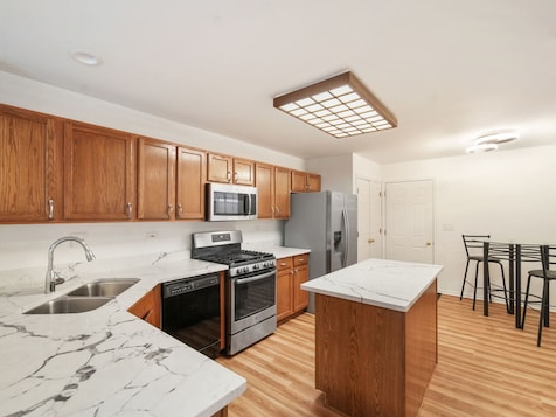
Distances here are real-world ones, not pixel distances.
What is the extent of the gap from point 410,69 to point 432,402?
7.93 feet

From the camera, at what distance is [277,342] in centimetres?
297

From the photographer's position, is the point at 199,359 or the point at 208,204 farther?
the point at 208,204

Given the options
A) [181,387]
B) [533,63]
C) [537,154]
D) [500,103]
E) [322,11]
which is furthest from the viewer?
[537,154]

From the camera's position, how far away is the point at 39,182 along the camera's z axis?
67.9 inches

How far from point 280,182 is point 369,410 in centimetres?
274

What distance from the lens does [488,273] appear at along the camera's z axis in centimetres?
435

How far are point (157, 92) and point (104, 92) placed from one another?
441 millimetres

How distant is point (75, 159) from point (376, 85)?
236 centimetres

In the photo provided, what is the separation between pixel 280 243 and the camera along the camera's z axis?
4.34 m

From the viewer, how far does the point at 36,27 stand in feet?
4.50

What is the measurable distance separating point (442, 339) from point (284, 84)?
10.5 ft

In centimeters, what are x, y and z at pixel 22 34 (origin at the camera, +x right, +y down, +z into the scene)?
(-145, -98, 142)

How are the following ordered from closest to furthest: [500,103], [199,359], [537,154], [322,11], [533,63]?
[199,359]
[322,11]
[533,63]
[500,103]
[537,154]

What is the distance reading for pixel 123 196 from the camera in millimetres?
2161

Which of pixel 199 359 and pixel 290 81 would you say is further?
pixel 290 81

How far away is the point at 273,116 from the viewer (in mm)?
2797

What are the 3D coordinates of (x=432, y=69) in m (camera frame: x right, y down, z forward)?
(1.04, -0.96, 1.99)

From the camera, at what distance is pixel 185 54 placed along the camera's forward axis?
1.67m

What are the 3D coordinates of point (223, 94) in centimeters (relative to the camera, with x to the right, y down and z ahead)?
(-47, -95, 225)

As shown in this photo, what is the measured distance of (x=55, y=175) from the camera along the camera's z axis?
1.79 metres

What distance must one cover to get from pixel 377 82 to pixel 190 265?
227 centimetres
